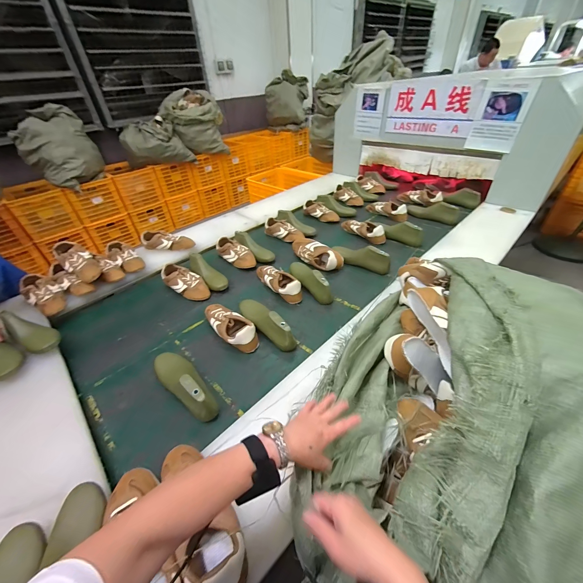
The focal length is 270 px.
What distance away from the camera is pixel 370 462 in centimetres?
45.9

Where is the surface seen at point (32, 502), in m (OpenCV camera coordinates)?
(-0.523, 0.425, 0.539)

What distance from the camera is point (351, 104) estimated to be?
180.1 centimetres

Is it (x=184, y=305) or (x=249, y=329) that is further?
(x=184, y=305)

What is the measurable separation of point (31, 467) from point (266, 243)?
1.151 meters

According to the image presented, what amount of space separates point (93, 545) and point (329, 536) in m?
0.242

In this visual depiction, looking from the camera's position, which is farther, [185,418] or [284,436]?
[185,418]

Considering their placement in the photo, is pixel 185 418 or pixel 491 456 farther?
pixel 185 418

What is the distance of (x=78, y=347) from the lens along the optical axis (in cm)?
87.1

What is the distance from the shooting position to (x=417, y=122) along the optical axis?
5.177 ft

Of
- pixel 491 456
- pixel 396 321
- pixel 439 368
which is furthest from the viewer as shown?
pixel 396 321

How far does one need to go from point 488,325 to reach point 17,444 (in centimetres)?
108.3

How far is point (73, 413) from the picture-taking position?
2.295 feet

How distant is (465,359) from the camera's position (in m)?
0.474

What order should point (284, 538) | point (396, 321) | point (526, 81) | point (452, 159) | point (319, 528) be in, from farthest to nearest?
1. point (452, 159)
2. point (526, 81)
3. point (396, 321)
4. point (284, 538)
5. point (319, 528)

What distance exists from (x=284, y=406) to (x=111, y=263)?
3.231 feet

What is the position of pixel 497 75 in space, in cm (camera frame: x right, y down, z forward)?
(99.8, -105.0, 129.7)

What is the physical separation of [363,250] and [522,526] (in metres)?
0.931

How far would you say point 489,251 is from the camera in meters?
1.105

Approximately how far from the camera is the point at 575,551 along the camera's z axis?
1.203 ft

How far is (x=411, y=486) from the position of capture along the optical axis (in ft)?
1.444

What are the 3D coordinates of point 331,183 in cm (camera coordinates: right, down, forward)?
(29.4, -79.1, 196.3)

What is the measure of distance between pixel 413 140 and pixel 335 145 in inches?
23.88
